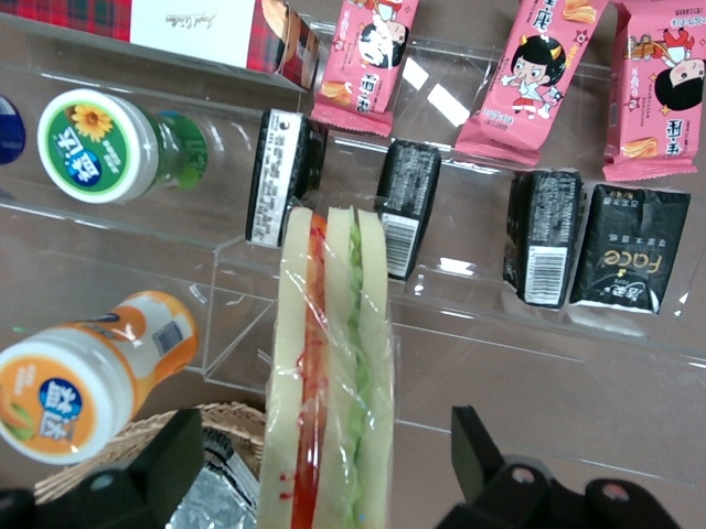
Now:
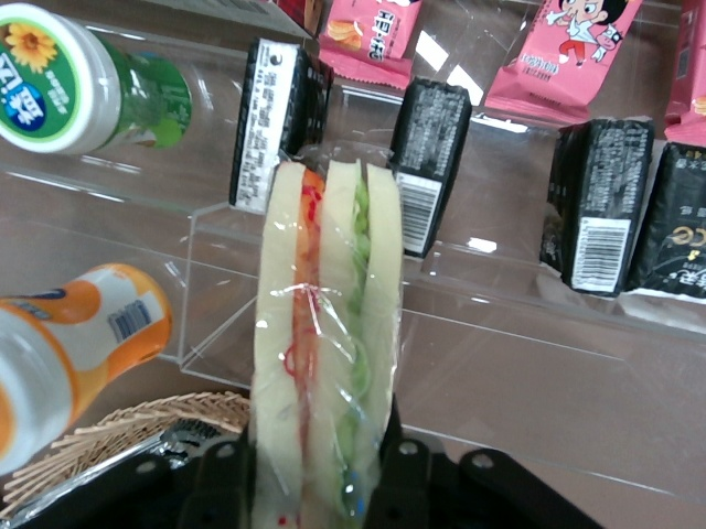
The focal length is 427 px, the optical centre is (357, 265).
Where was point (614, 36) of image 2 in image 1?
[556, 95]
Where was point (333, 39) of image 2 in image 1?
[326, 96]
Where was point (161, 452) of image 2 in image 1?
hidden
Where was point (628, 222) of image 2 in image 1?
[565, 249]
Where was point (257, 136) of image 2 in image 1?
[269, 185]
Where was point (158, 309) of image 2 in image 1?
[188, 328]
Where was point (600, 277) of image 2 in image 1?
[546, 292]
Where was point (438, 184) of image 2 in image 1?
[416, 222]
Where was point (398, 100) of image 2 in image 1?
[382, 149]
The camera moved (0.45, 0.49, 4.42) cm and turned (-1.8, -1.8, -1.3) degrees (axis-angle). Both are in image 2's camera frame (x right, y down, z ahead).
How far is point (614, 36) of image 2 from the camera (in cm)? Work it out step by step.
In image 1: (556, 95)
Lens distortion: small
Without the rotation = (556, 95) rotated by (1.8, 1.8, 1.3) degrees = (579, 81)
Parallax in y = 81 − 36 = 45 px
Pixels from centre = 81 − 265 = -184 px
Depth = (focal length × move down − pixels from centre × move ahead) / parallax = (427 × 0.49 − (-184) × 4.42) / 45 = (209.23 − (-813.28)) / 45 = 1022.51 / 45 = 22.7 cm
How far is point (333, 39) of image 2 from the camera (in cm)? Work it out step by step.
In image 1: (326, 96)
Lens distortion: small
Without the rotation = (326, 96) rotated by (1.8, 1.8, 1.3) degrees = (343, 80)
Parallax in y = 80 − 39 = 41 px
Pixels from centre = 80 − 265 = -185 px
Depth = (focal length × move down − pixels from centre × move ahead) / parallax = (427 × 0.49 − (-185) × 4.42) / 41 = (209.23 − (-817.7)) / 41 = 1026.93 / 41 = 25.0 cm
